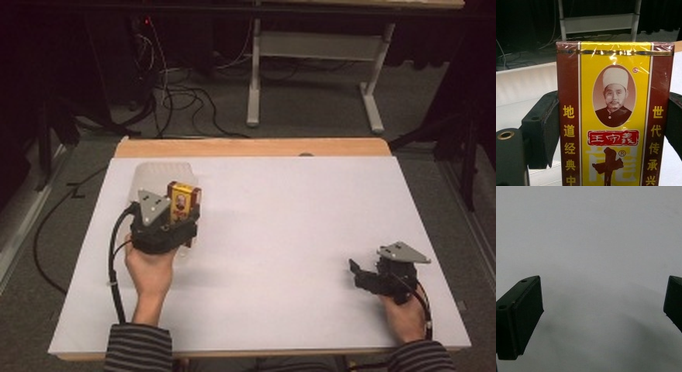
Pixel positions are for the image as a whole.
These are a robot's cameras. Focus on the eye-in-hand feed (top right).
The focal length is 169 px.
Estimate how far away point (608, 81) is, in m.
0.082
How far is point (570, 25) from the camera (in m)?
1.472
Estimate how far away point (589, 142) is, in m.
0.089
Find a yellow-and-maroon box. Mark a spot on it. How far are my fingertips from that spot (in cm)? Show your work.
Where the fingertips would meet: at (609, 104), depth ~ 11.4 cm
Yellow-and-maroon box: at (614, 116), depth ~ 8.6 cm
Ahead = object depth - fingertip depth = 8.6 - 11.4 = -2.8 cm
Right of the fingertips ~ 0.0 cm
Down from the fingertips ~ 0.5 cm
Straight-line distance = sqrt(ahead**2 + right**2 + down**2) = sqrt((-2.8)**2 + 0.0**2 + 0.5**2) = 2.8 cm
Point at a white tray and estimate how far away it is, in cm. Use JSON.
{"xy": [496, 104], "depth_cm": 23.5}
